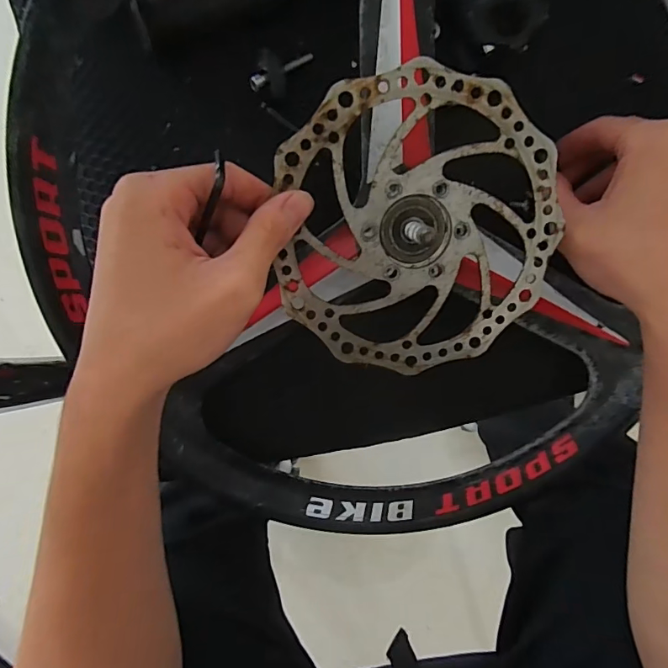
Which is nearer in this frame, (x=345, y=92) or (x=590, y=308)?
(x=345, y=92)

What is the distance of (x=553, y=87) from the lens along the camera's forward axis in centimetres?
40.4

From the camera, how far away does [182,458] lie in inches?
12.02

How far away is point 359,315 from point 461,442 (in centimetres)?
57.4

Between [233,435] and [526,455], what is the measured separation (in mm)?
204

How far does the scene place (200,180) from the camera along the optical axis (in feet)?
0.690

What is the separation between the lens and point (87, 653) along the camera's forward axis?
8.21 inches

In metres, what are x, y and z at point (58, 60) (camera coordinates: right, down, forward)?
(-0.140, -0.139, 0.238)

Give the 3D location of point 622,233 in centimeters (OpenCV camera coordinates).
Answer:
(14.2, -4.9, 23.1)

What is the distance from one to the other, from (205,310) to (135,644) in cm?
16.6

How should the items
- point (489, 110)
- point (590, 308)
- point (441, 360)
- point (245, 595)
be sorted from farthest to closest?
1. point (245, 595)
2. point (590, 308)
3. point (441, 360)
4. point (489, 110)

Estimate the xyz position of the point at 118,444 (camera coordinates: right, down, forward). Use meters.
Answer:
(-0.090, 0.046, 0.195)

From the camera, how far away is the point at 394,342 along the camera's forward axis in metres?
0.261

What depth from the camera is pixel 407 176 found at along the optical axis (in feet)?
0.766

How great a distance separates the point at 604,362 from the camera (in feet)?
1.034

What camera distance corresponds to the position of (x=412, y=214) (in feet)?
0.784

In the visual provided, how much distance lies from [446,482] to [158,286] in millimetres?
242

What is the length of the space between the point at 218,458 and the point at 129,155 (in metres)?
0.206

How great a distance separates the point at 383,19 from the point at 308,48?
0.077 metres

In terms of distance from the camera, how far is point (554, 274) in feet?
0.964

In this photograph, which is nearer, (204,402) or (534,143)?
(534,143)

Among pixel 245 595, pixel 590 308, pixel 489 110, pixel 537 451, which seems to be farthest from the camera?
pixel 245 595

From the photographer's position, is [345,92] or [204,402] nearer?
[345,92]
